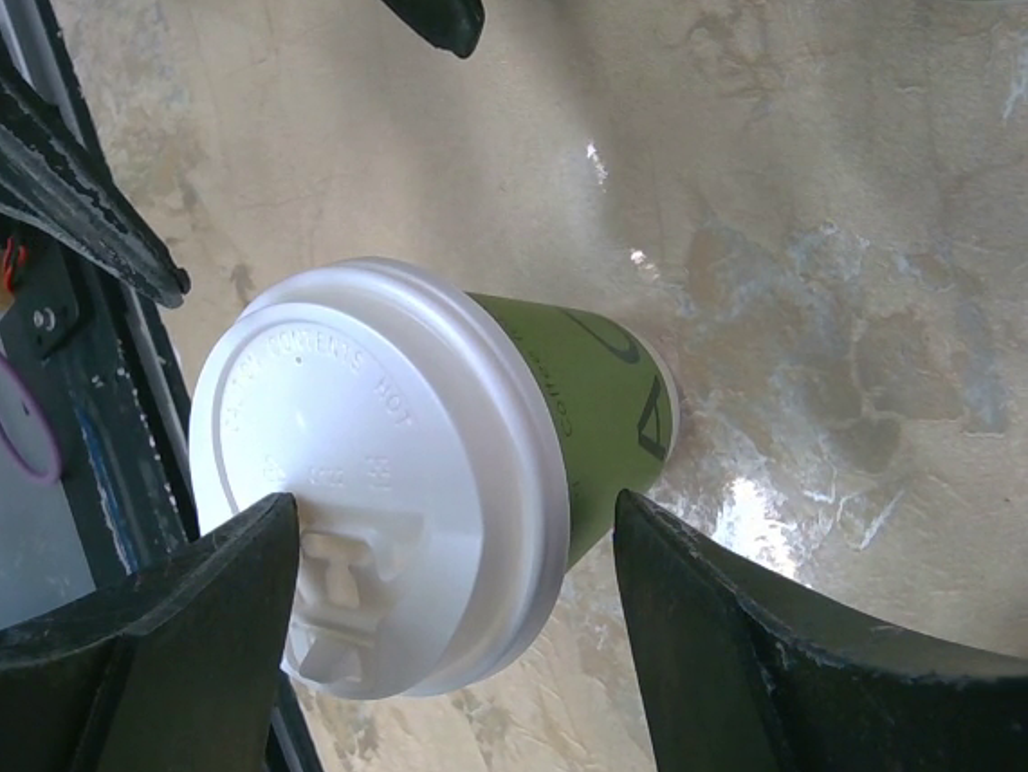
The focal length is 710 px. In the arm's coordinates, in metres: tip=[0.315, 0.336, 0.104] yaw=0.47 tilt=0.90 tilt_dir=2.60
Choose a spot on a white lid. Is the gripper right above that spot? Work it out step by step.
White lid: at (365, 392)
Where the gripper would land: (458, 507)
Offset right in the picture ~ -0.001 m
Offset up in the picture ~ 0.027 m
Picture right, in the arm's axes = (cos(yaw), sin(yaw)) = (cos(0.47), sin(0.47)) = (0.892, 0.453)
Picture up, in the arm's axes = (-sin(yaw), cos(yaw)) = (-0.453, 0.892)
Move = offset right * picture right + offset up * picture up = -0.001 * (0.892, 0.453) + 0.027 * (-0.453, 0.892) = (-0.013, 0.024) m
New position = tip + move = (0.315, 0.336) + (-0.013, 0.024) = (0.302, 0.360) m
Length of the move = sqrt((-0.013)**2 + 0.024**2) = 0.027 m
Lined up (within 0.02 m)? 0.027 >= 0.02, so no
